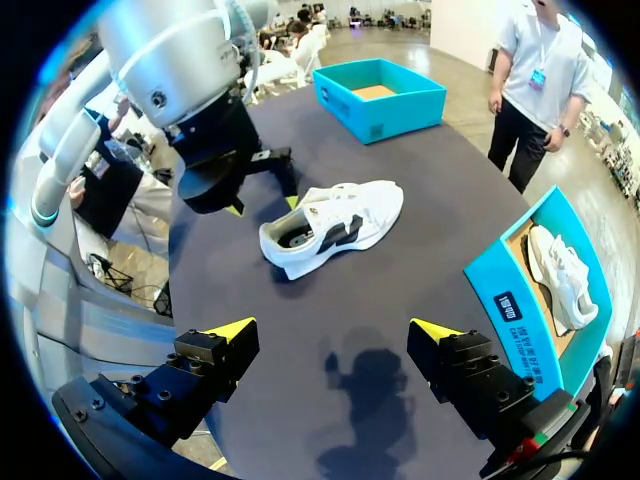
Now determine: the shoe located at x=335, y=225 or point x=209, y=108, which is farther from the camera? the shoe located at x=335, y=225
Say the depth of point x=335, y=315. Give it in centimeters. 36.2 centimetres
does point x=386, y=250 exceed 90 centimetres in distance from the camera
Return a boolean. false
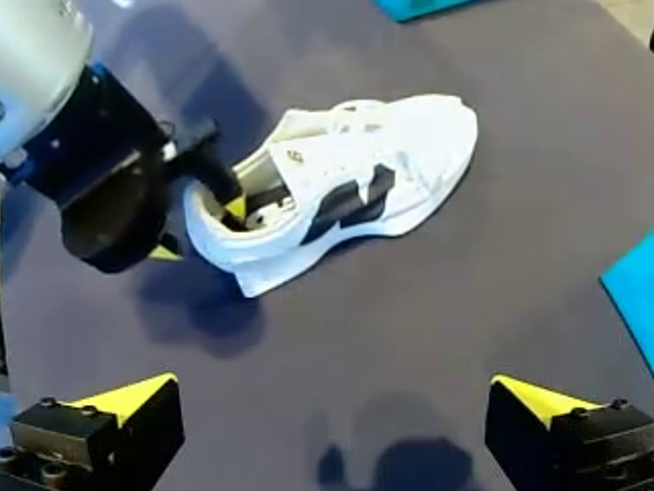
Now determine: point x=575, y=94 or the white shoe located at x=349, y=184, which is farther from the camera? point x=575, y=94
Say the depth of point x=455, y=204. Give it in centimeters. 41.0 centimetres
does point x=402, y=104 exceed 20 centimetres in distance from the camera
Return a boolean. true
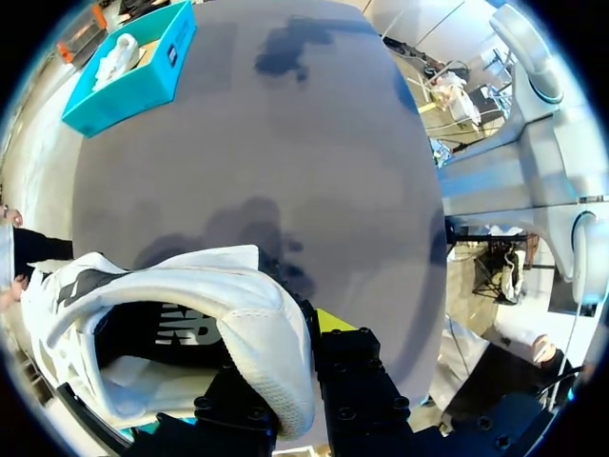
Now determine: point x=181, y=187 or point x=256, y=263, which is farther from the camera? point x=181, y=187
Say the depth of point x=348, y=294. Give it in centimeters. 37.9 centimetres
does point x=187, y=99 exceed 65 centimetres in distance from the camera
Return a boolean. false
